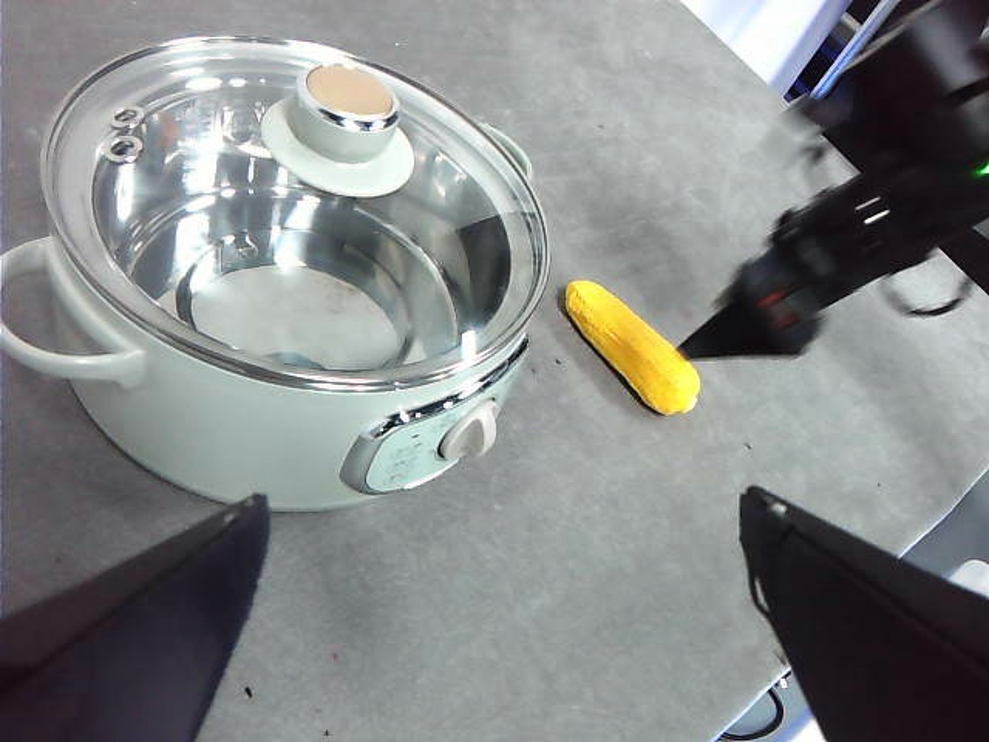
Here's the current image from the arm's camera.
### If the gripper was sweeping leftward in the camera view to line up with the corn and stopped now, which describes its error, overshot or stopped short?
overshot

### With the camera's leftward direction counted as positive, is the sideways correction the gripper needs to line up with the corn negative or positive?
negative

